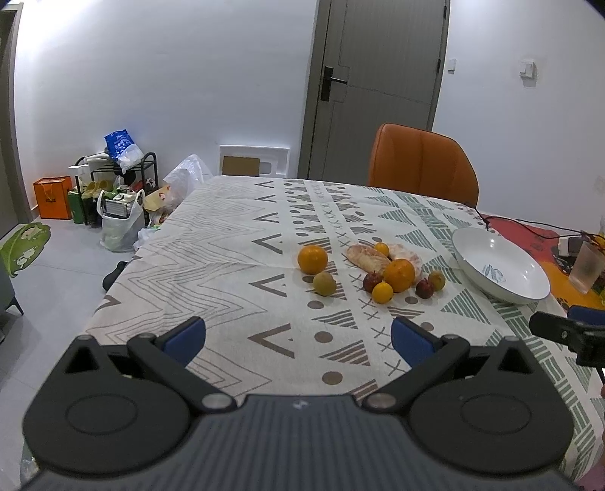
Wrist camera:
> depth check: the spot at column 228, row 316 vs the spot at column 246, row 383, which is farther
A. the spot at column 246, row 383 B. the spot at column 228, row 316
B
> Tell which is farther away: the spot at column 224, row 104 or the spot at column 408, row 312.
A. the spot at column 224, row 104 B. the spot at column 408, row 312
A
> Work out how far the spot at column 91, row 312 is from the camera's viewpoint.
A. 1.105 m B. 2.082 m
A
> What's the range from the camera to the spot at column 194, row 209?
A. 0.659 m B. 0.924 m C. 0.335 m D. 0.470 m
D
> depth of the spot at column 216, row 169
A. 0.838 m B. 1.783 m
B
